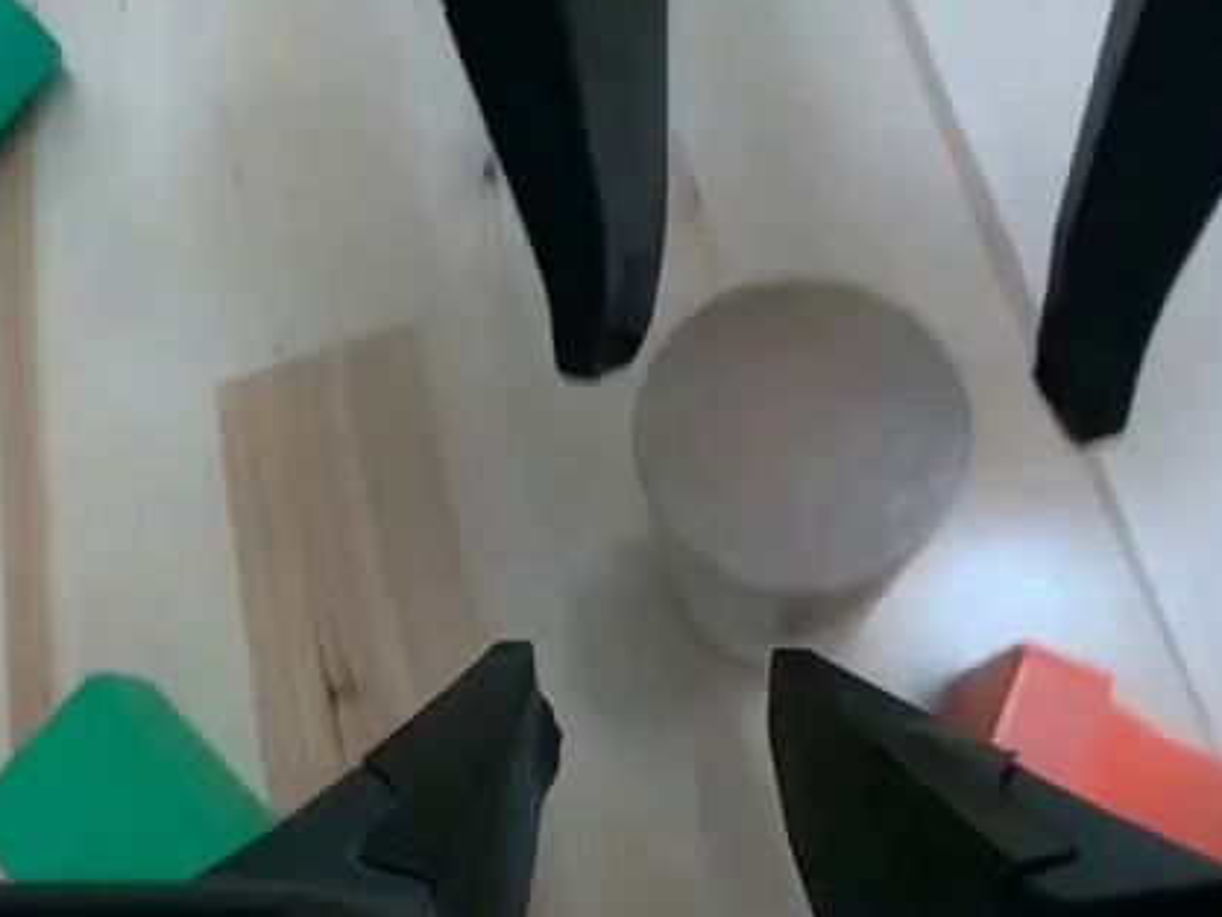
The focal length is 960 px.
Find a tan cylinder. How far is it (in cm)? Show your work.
Location: (804, 402)
Endpoints: (651, 503), (968, 408)
Span in pixels = √((968 − 651)² + (503 − 408)²) = 331 px
Actual span ≈ 2.9 cm
Depth = focal length × actual span ÷ span in pixels = 960 × 2.9 ÷ 331 = 8.4 cm
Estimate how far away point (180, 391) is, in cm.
16.7
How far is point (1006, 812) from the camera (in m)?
0.067
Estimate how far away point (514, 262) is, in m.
0.162
